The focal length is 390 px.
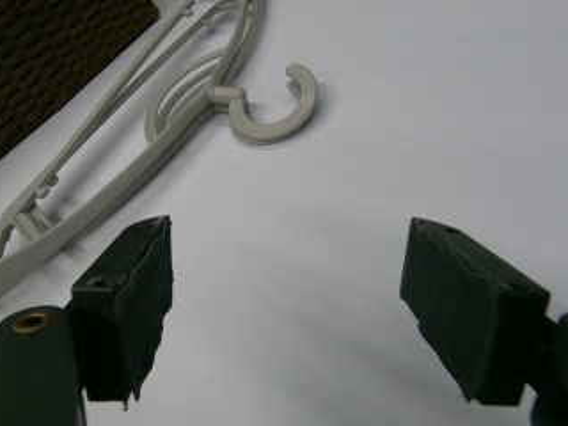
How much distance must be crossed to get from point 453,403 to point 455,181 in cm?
10.6

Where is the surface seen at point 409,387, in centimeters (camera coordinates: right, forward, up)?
(4.8, 15.3, -6.7)

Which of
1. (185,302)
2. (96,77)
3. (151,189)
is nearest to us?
(185,302)

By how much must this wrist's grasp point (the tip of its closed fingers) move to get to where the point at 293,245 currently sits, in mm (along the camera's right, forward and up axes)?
(6, 96, -11)

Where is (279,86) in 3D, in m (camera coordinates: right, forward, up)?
(-0.004, 0.304, 0.100)

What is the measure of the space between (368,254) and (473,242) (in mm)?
106

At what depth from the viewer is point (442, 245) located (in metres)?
0.086

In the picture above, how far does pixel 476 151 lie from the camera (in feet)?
0.690

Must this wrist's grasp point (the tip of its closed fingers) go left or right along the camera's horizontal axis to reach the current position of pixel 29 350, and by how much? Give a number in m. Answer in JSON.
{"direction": "left", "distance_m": 0.038}

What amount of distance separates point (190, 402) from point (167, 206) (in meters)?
0.130

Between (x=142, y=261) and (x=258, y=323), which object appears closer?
(x=142, y=261)

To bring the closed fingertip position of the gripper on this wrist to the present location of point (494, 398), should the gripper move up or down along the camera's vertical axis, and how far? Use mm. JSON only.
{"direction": "down", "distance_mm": 28}

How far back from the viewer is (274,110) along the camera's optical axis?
287 millimetres

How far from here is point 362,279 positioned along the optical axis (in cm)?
18.6

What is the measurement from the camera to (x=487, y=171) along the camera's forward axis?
0.202m

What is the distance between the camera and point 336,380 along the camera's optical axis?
162mm

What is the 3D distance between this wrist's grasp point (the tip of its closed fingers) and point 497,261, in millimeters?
55

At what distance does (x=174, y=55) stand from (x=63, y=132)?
141 mm

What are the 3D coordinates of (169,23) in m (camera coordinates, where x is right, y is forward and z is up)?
(-0.118, 0.387, 0.195)

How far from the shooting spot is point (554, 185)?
18.6 cm

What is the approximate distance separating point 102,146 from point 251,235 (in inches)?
7.82

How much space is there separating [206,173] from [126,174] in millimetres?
55

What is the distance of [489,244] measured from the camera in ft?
0.584

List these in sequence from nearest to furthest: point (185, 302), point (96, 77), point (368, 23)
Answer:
point (185, 302) → point (368, 23) → point (96, 77)

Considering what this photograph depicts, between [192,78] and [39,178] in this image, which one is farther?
[192,78]

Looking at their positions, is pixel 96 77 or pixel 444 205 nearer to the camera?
pixel 444 205

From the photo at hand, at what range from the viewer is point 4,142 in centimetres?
38.0
